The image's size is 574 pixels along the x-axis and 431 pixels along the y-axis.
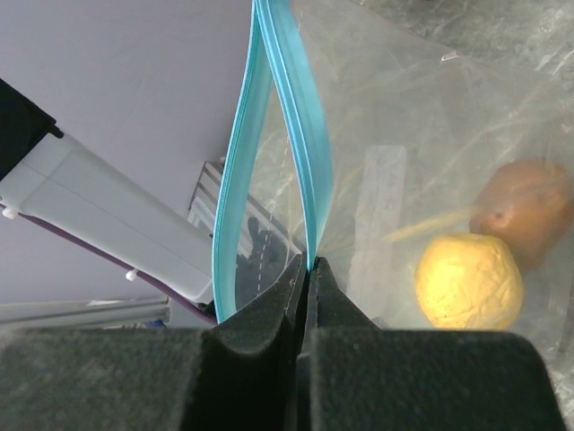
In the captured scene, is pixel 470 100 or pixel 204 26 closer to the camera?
pixel 470 100

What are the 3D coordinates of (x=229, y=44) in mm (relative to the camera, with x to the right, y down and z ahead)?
(-85, -256, 590)

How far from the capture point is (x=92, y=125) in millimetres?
556

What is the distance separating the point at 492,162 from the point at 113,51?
0.476 meters

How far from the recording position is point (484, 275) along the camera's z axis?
0.769 feet

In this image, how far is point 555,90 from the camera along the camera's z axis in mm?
299

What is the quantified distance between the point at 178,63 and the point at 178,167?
168mm

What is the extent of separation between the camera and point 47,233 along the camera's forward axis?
0.603 m

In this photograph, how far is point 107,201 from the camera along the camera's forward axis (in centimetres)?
29.1

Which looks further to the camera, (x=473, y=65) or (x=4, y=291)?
(x=4, y=291)

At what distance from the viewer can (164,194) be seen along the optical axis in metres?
0.677

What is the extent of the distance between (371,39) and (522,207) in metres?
0.259

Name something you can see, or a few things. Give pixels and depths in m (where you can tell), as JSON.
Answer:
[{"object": "yellow fruit", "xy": [469, 280], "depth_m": 0.237}, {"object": "teal zipper", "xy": [297, 135]}]

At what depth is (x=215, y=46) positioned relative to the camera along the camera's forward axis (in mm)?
581

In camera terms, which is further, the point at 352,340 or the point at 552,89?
the point at 552,89

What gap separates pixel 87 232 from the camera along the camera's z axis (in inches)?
11.44

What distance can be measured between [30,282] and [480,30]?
2.285 ft

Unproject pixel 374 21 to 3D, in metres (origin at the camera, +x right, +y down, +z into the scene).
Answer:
(0.100, -0.221, 0.433)
